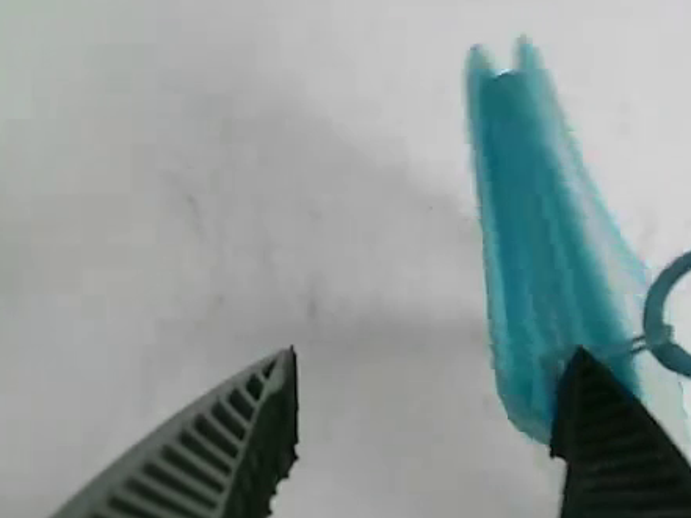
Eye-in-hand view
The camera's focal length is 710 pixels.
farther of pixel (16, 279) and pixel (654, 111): pixel (654, 111)
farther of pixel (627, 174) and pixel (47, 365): pixel (627, 174)
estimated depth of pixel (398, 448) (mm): 296
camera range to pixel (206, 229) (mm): 301
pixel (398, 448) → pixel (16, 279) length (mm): 169
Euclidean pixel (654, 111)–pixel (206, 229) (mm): 217
